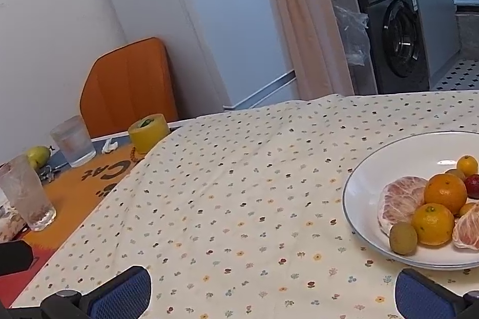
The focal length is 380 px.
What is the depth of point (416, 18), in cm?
195.3
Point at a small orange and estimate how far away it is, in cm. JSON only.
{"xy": [466, 165], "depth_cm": 36.8}
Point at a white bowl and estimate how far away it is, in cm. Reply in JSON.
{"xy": [368, 174], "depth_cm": 39.9}
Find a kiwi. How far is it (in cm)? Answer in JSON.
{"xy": [404, 238], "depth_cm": 30.6}
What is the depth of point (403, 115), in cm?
55.0
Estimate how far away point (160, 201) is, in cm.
53.8
